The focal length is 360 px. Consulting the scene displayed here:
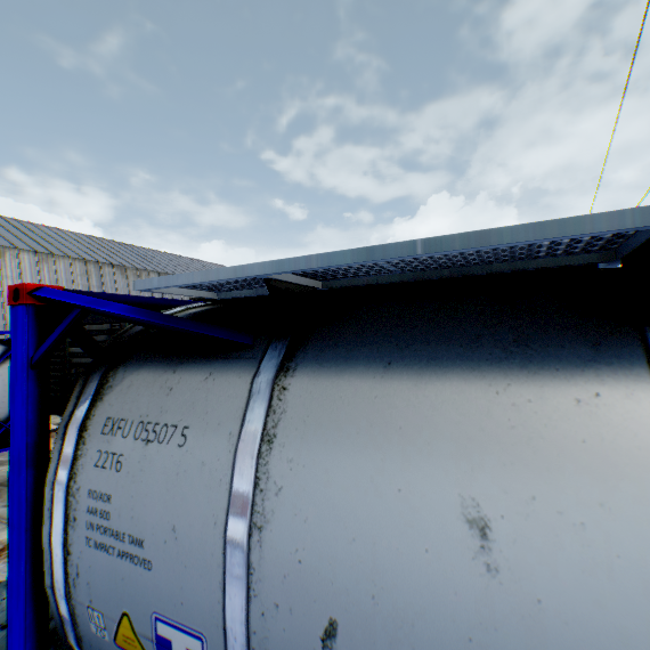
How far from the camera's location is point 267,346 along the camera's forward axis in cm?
190

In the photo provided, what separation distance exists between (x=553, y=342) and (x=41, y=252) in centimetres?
4428

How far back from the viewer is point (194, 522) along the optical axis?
1.67m

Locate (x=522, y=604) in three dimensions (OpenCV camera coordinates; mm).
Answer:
(575, 812, 1055)

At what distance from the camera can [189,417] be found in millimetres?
1858

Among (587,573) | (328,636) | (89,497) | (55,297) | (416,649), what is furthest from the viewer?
(55,297)

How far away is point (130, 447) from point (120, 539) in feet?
1.47

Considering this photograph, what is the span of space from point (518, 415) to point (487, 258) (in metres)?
0.73

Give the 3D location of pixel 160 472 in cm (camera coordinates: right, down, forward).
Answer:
(-81, 73, 183)

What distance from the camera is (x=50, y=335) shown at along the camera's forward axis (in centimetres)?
230

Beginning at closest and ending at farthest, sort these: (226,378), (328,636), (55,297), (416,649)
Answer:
1. (416,649)
2. (328,636)
3. (226,378)
4. (55,297)

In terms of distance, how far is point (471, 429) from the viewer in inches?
49.3

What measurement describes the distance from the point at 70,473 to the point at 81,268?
43.4m

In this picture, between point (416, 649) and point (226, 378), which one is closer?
point (416, 649)

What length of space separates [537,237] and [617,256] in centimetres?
62

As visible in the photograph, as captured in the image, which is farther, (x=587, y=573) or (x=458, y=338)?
(x=458, y=338)

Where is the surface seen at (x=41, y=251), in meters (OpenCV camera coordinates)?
(-26.98, -7.01, 35.37)

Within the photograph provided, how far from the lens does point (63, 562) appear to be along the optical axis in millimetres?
2130

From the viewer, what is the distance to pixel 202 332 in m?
2.03

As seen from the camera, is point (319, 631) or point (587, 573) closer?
point (587, 573)

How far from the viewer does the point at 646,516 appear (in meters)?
0.97

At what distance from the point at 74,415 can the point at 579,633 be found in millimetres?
2601

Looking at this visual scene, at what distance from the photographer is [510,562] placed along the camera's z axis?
42.9 inches
